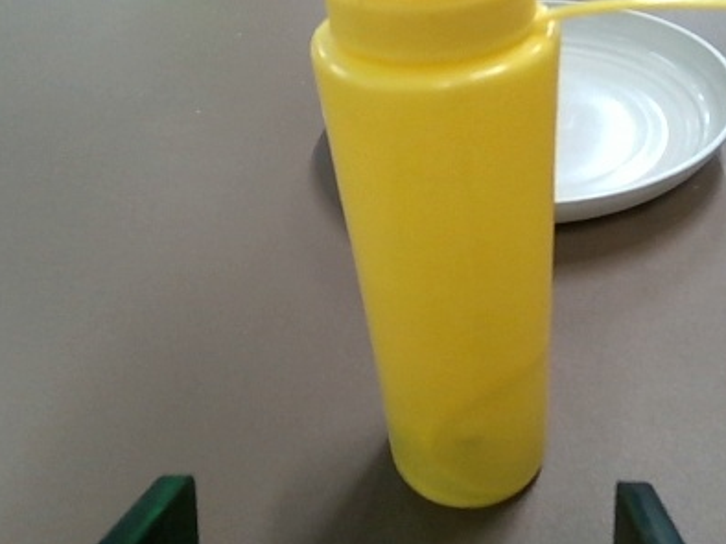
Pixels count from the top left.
Operator: my fingertips and the yellow squeeze bottle located at (437, 45), less than 14cm apart?
Robot: Yes.
